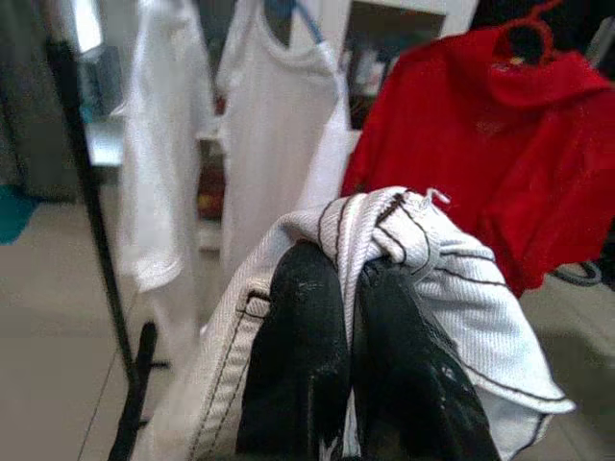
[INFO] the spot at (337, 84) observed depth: 36 cm
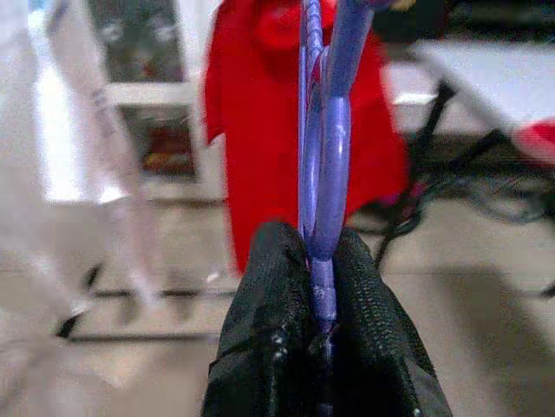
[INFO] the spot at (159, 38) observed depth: 99 cm
